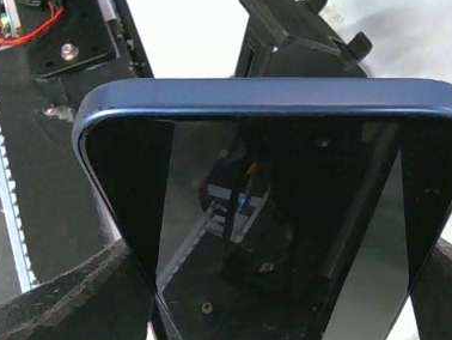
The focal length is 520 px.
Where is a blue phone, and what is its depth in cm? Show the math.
Position in the image: (278, 183)
Opposite edges: (114, 219), (446, 219)
Size in pixels = 446 - 114 = 332 px
Real size ≈ 6.8 cm
Depth = focal length * real size / size in pixels = 520 * 6.8 / 332 = 10.7 cm
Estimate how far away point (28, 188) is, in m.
0.397
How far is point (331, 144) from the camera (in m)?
0.088
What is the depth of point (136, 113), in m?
0.083
